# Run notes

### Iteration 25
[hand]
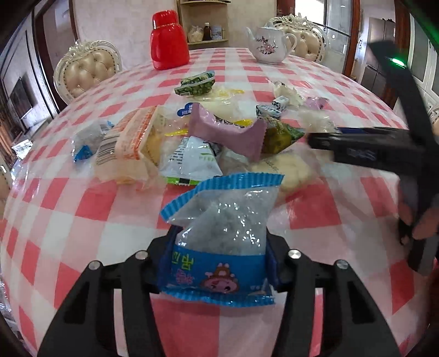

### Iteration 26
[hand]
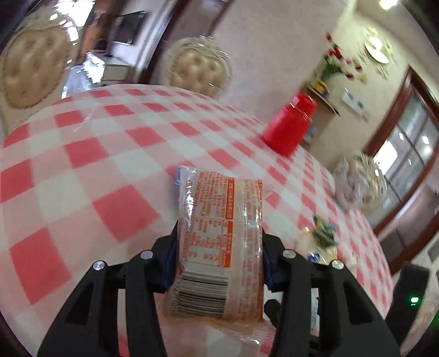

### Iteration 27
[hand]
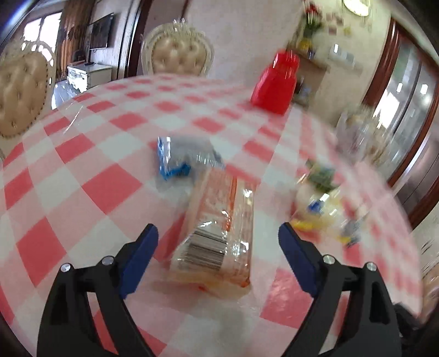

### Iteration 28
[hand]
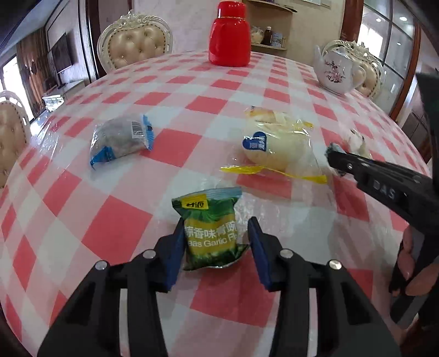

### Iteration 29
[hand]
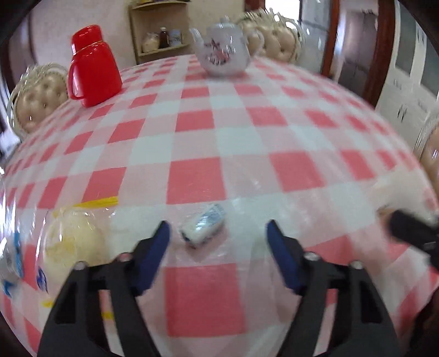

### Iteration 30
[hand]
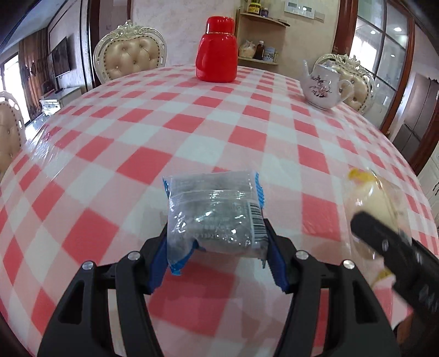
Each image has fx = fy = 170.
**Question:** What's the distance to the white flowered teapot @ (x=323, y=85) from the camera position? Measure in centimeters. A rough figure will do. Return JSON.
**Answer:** {"answer_cm": 38}

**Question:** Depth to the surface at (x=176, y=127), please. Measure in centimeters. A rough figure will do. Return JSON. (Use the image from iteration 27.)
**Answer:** {"answer_cm": 29}

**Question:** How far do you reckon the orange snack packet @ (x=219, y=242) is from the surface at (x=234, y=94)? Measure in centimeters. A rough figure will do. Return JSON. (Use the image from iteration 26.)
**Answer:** {"answer_cm": 141}

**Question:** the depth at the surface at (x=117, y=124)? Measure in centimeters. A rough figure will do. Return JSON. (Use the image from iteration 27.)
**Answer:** {"answer_cm": 24}

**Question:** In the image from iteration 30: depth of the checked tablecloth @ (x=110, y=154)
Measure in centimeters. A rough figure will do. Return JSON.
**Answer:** {"answer_cm": 21}

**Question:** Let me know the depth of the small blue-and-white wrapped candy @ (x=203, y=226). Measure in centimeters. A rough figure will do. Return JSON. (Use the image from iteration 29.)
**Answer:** {"answer_cm": 11}

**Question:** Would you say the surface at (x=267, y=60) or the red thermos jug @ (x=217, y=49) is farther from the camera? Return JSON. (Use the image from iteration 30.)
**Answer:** {"answer": "surface at (x=267, y=60)"}

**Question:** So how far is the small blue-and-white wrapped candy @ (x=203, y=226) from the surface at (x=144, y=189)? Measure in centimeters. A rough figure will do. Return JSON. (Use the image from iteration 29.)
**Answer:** {"answer_cm": 8}

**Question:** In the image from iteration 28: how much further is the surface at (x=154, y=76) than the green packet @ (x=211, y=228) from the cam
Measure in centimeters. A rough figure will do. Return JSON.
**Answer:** {"answer_cm": 27}

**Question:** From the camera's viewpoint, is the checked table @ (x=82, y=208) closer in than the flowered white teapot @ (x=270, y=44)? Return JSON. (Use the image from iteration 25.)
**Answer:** {"answer": true}

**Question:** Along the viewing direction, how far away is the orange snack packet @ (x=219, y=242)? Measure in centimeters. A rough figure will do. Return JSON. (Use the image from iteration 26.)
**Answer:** {"answer_cm": 10}

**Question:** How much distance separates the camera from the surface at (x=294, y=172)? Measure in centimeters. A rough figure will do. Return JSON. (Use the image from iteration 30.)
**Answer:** {"answer_cm": 21}

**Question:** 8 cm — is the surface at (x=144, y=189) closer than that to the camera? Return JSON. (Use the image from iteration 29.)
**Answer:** {"answer": false}

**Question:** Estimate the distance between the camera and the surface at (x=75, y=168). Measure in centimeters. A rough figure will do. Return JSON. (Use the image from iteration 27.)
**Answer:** {"answer_cm": 16}

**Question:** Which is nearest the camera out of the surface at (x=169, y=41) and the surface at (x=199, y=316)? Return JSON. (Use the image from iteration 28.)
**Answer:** {"answer": "surface at (x=199, y=316)"}

